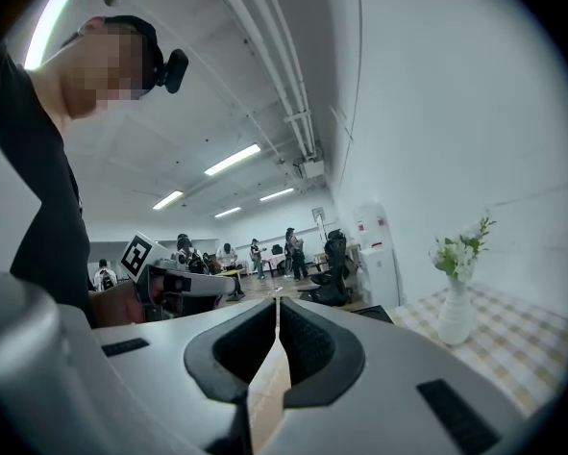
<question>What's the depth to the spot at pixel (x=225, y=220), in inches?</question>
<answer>About 211in</answer>
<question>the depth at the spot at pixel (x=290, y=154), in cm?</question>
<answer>About 366cm</answer>
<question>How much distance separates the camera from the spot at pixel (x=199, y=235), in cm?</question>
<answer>About 528cm</answer>
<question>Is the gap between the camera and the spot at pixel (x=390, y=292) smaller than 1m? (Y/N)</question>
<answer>N</answer>
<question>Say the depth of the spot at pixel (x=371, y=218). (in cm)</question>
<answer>About 137cm</answer>
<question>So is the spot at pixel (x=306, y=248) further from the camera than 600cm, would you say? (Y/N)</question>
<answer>N</answer>
